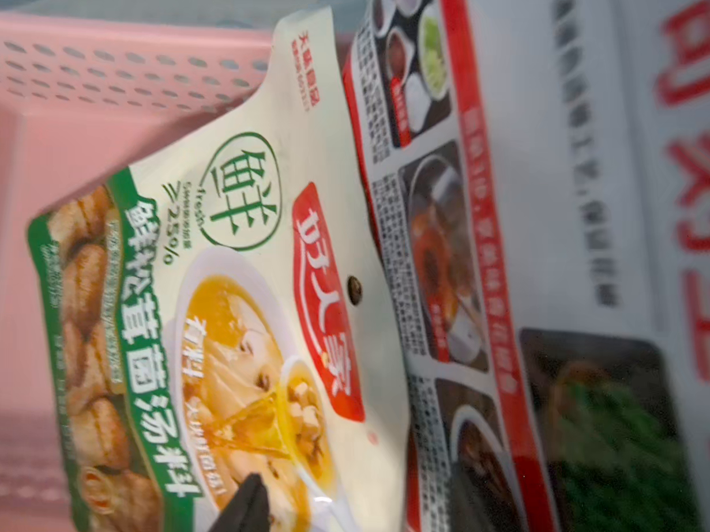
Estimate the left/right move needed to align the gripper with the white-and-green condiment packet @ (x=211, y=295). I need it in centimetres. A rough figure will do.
left 6
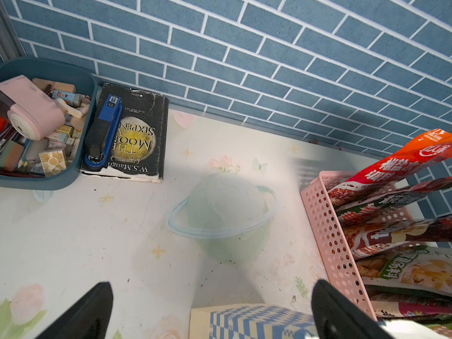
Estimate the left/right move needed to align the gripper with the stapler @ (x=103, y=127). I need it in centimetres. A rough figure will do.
left 19
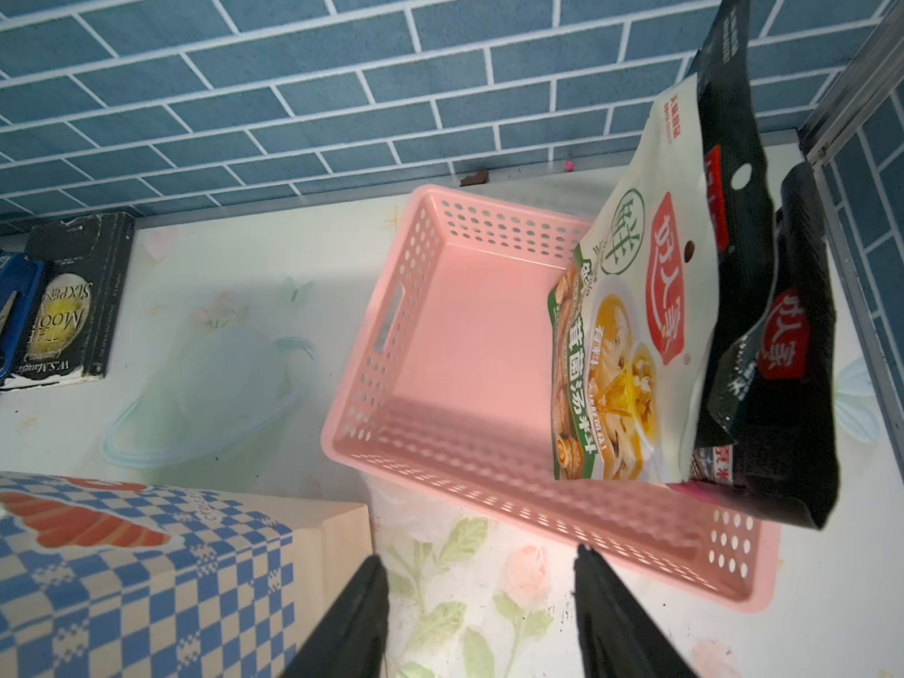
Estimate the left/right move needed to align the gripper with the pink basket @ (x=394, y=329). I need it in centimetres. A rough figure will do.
left 8
